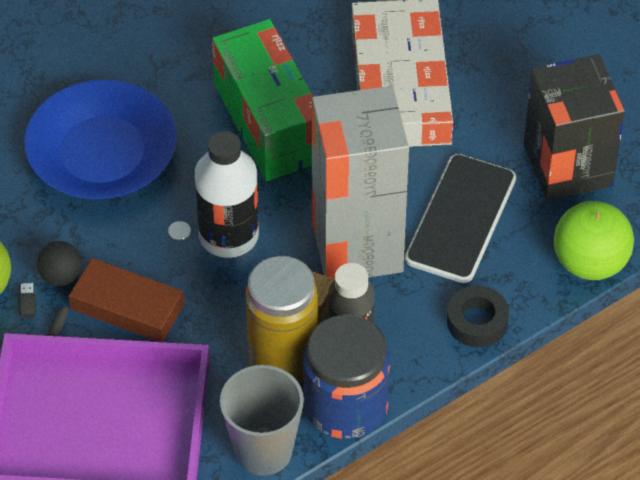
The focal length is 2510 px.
the point at (x=241, y=167) distance from the block @ (x=126, y=300):
0.17 m
the jar @ (x=280, y=313) camera distance:
2.22 m
camera depth of the block @ (x=126, y=300):
2.35 m
the box @ (x=359, y=180) range from camera:
2.27 m
dist the box @ (x=359, y=180) to the jar @ (x=280, y=313):
0.15 m
sensor-to-point at (x=241, y=167) distance:
2.33 m
